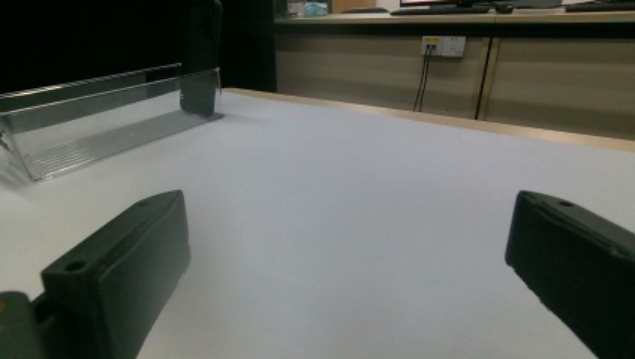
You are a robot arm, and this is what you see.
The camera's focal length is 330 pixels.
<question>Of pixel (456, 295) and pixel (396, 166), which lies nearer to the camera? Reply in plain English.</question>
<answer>The nearer one is pixel (456, 295).</answer>
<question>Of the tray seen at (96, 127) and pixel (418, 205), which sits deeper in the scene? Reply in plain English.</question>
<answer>The more distant is the tray seen at (96, 127).</answer>
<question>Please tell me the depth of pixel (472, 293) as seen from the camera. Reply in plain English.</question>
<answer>Estimated at 18.8 cm.</answer>
